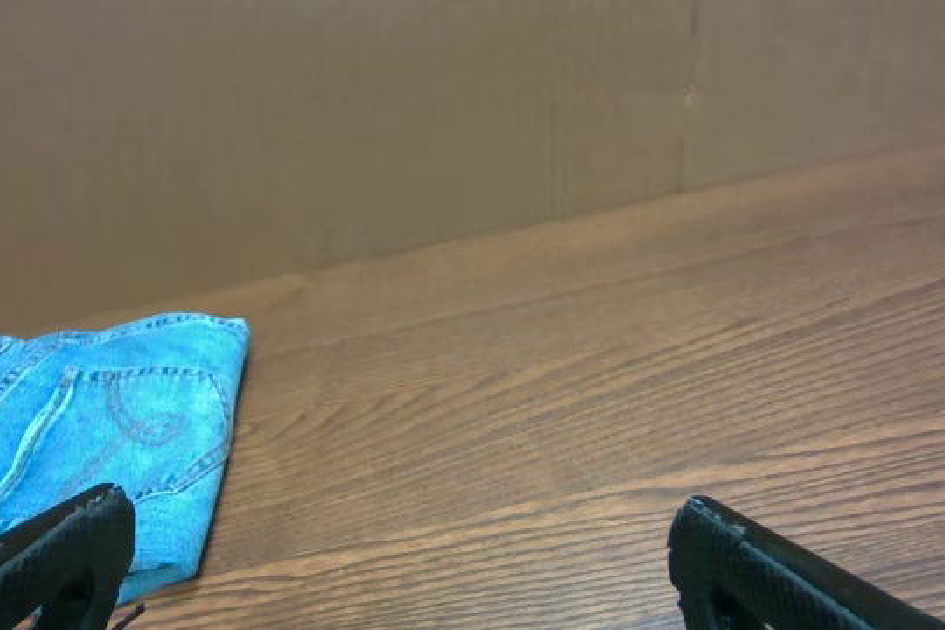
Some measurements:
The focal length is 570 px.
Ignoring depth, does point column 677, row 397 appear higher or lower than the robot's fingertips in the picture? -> Point column 677, row 397 is higher in the picture.
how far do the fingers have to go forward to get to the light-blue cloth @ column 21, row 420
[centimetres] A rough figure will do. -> I'd say 23 centimetres.
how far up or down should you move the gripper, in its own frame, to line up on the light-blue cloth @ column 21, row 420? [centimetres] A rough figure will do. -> You'd move 15 centimetres down.
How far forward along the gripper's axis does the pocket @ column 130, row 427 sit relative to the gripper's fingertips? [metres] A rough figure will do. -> Around 0.22 metres to go.
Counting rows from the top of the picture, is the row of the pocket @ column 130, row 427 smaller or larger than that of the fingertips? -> The row number is smaller for the pocket @ column 130, row 427.
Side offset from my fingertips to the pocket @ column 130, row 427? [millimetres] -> 174 millimetres to the left or so.
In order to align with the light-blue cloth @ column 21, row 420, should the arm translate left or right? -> It's left for the light-blue cloth @ column 21, row 420.
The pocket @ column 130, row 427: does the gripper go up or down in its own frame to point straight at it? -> You'd move down.
